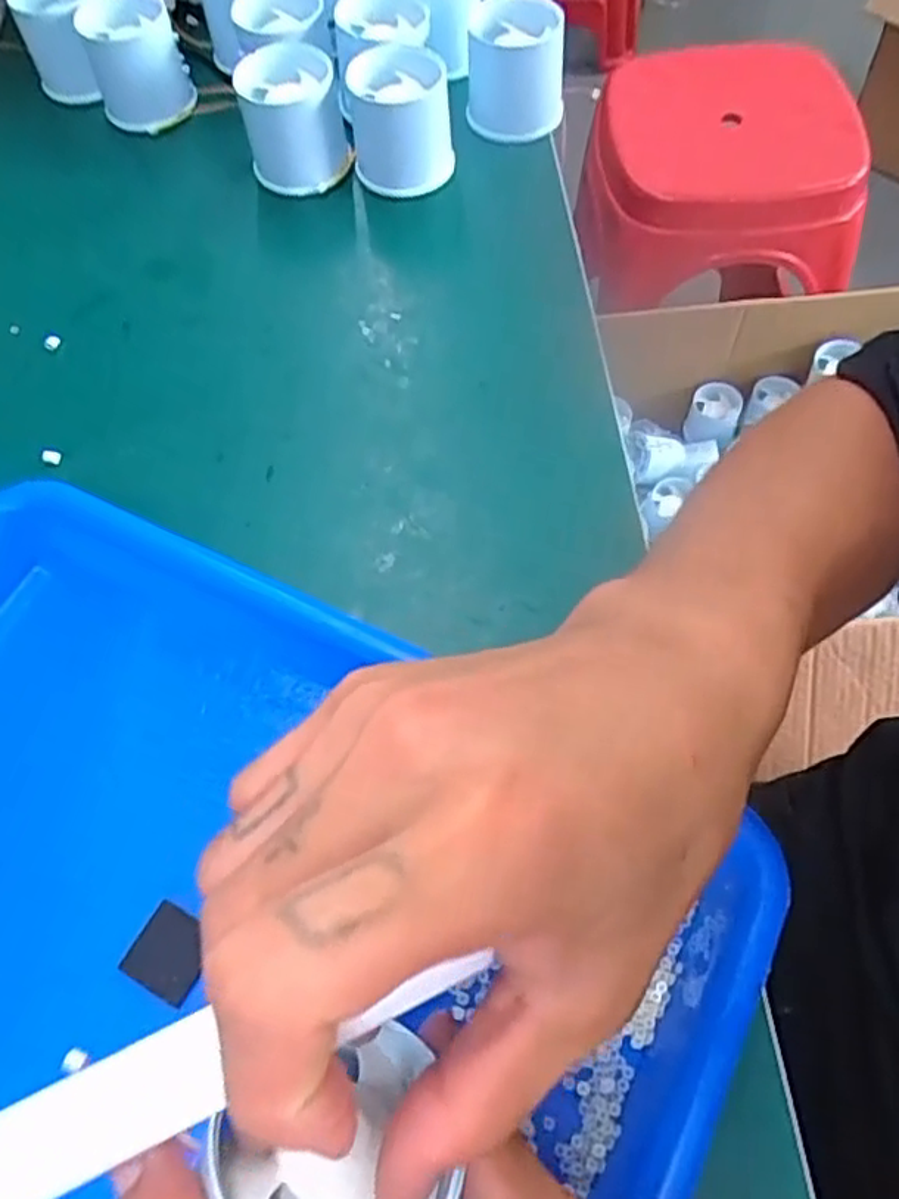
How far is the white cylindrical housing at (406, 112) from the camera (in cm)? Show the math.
Endpoints: (391, 44), (406, 200)
Actual size ~ 8.6 cm
Apparent size = sqrt((406 - 391)**2 + (200 - 44)**2) = 157 px
Focal length ~ 840 px
Distance from the camera = focal length * actual size / apparent size = 840 * 8.6 / 157 = 46.0 cm
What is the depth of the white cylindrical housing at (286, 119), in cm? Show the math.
Endpoints: (276, 42), (309, 196)
Actual size ~ 8.8 cm
Apparent size = sqrt((309 - 276)**2 + (196 - 42)**2) = 157 px
Distance from the camera = focal length * actual size / apparent size = 840 * 8.8 / 157 = 47.1 cm
